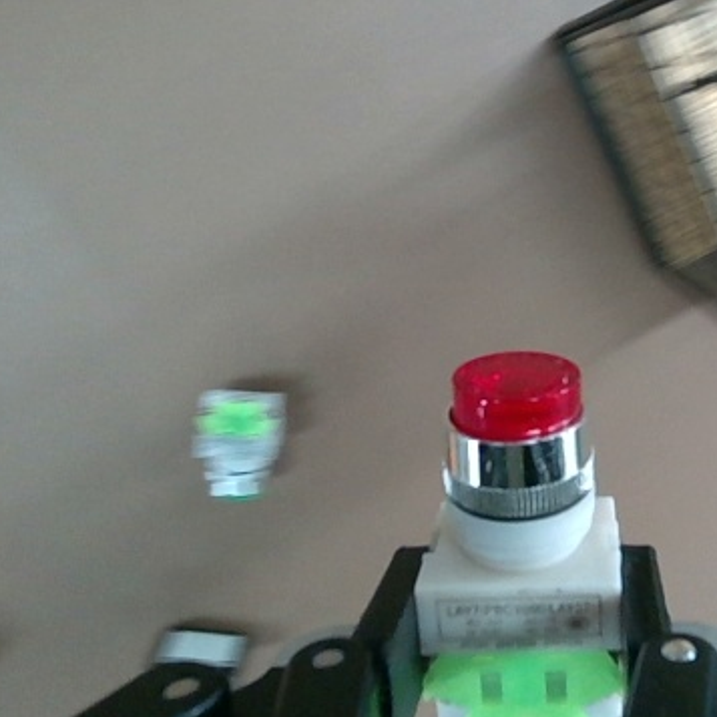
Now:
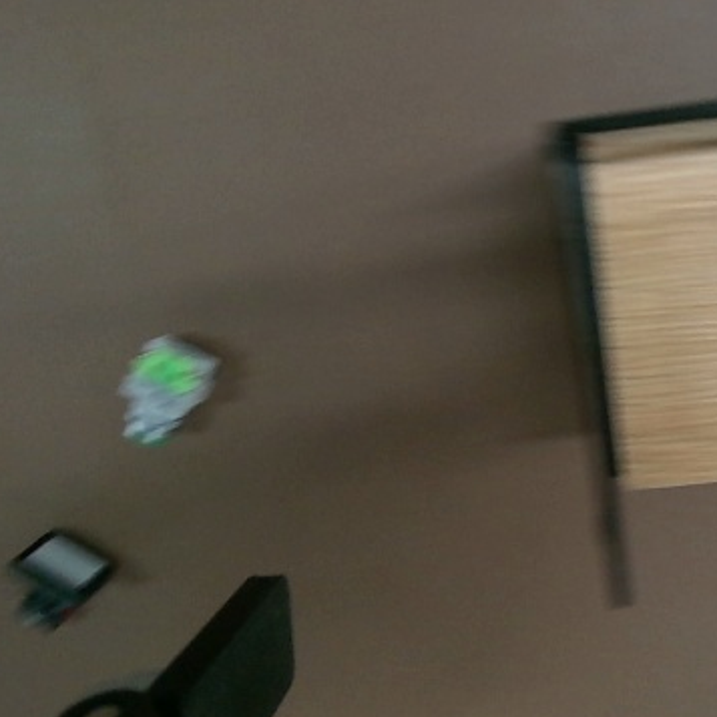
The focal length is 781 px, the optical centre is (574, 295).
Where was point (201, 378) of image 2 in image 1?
[273, 416]
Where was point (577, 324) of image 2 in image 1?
[619, 223]
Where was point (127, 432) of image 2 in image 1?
[216, 493]
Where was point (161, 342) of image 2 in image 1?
[215, 395]
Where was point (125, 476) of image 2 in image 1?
[226, 544]
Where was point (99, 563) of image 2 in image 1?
[232, 638]
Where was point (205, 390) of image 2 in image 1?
[281, 427]
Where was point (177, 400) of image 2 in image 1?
[255, 446]
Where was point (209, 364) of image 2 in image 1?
[276, 400]
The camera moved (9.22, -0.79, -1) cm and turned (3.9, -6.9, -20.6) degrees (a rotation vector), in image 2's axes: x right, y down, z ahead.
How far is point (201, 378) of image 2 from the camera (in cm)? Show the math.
Match in image 1: (273, 416)
Lens distortion: small
Corrected for the turn = (273, 416) rotated by (-3.9, 6.9, 20.6) degrees = (342, 370)
Parallax in x = 342 - 201 = 141 px
Pixels from centre = 342 - 574 = -232 px
Depth = (focal length * move right - pixels from centre * move ahead) / parallax = (781 * 9.22 - (-232) * (-1)) / 141 = (7200.82 - 232) / 141 = 6968.82 / 141 = 49.4 cm
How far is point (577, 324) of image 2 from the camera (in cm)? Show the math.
Match in image 1: (619, 223)
Lens distortion: small
Corrected for the turn = (619, 223) rotated by (-3.9, 6.9, 20.6) degrees = (726, 312)
Parallax in x = 726 - 577 = 149 px
Pixels from centre = 726 - 574 = 152 px
Depth = (focal length * move right - pixels from centre * move ahead) / parallax = (781 * 9.22 - 152 * (-1)) / 149 = (7200.82 - (-152)) / 149 = 7352.82 / 149 = 49.3 cm
